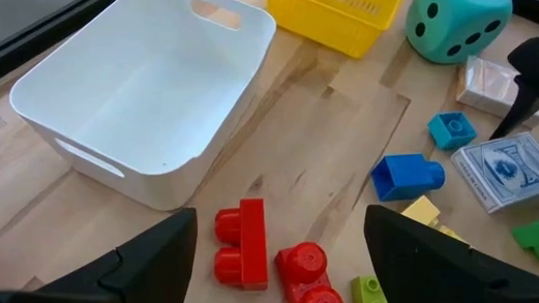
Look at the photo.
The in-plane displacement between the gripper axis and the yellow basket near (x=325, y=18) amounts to 7.3 cm to the right and 8.0 cm up.
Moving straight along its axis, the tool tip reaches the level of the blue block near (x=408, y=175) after 17.4 cm.
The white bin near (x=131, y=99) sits 27.4 cm from the gripper's fingertips.
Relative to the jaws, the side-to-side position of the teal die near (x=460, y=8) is 21.8 cm to the right.
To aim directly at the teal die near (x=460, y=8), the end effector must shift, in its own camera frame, up.
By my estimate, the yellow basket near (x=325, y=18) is 37.9 cm from the camera.
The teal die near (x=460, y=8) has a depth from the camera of 36.3 cm.
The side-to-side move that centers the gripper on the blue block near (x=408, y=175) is 12.6 cm to the right.
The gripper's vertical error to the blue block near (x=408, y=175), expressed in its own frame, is 5.5 cm down.
